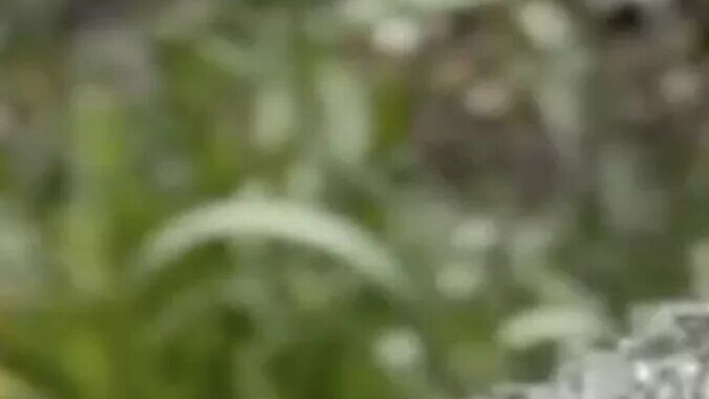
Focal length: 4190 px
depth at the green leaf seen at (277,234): 2.1 m
